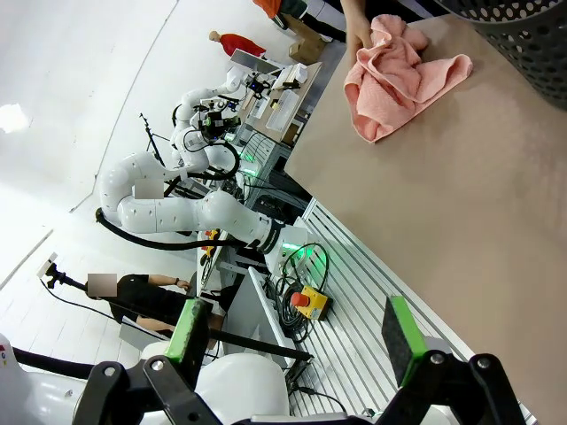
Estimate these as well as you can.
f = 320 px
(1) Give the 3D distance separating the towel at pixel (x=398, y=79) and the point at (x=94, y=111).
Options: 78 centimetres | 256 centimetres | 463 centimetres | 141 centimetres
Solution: 463 centimetres
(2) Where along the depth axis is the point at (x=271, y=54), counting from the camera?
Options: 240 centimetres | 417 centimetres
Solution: 417 centimetres
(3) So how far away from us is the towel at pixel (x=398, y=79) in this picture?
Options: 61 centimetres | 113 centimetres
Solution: 61 centimetres
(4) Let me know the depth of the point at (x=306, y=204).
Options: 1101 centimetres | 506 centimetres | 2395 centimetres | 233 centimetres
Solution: 233 centimetres
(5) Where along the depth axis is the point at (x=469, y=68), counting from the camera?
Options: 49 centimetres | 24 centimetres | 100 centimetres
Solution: 49 centimetres
